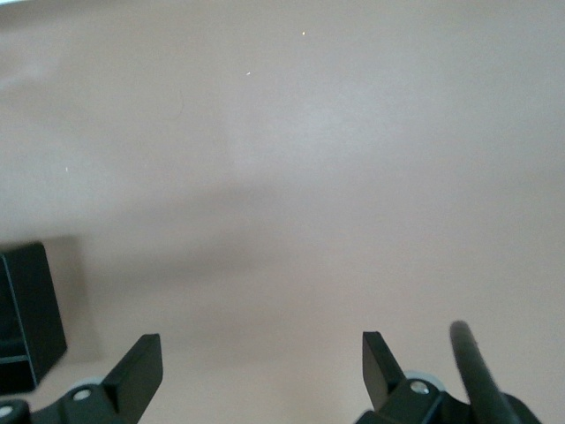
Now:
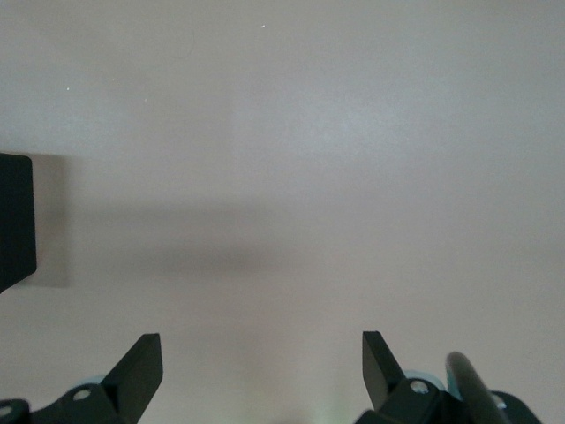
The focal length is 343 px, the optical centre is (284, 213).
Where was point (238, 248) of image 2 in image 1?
[262, 292]
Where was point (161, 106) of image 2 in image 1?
[162, 169]
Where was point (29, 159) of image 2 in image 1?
[41, 244]
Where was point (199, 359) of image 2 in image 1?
[243, 405]
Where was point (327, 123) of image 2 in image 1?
[327, 156]
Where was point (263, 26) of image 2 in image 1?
[248, 73]
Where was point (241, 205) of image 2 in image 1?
[257, 250]
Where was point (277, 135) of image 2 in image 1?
[281, 177]
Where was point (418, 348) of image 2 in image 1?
[453, 354]
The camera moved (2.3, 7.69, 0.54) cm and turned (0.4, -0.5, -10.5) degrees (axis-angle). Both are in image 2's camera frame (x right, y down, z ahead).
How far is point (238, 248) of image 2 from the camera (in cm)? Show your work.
Match in image 1: (262, 292)
Lens distortion: small
Corrected for the turn = (262, 292) rotated by (-0.4, 0.5, 10.5) degrees = (251, 289)
Disparity in y = 289 - 248 = 41 px
Pixels from centre = 289 - 213 = 76 px
Depth = (focal length * move down - pixels from centre * move ahead) / disparity = (343 * 7.69 - 76 * 0.54) / 41 = (2637.67 - 41.04) / 41 = 2596.63 / 41 = 63.3 cm
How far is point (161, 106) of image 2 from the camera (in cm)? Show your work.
Match in image 1: (162, 169)
Lens distortion: small
Corrected for the turn = (162, 169) rotated by (-0.4, 0.5, 10.5) degrees = (175, 150)
Disparity in y = 150 - 106 = 44 px
Pixels from centre = 150 - 213 = -63 px
Depth = (focal length * move down - pixels from centre * move ahead) / disparity = (343 * 7.69 - (-63) * 0.54) / 44 = (2637.67 - (-34.02)) / 44 = 2671.69 / 44 = 60.7 cm
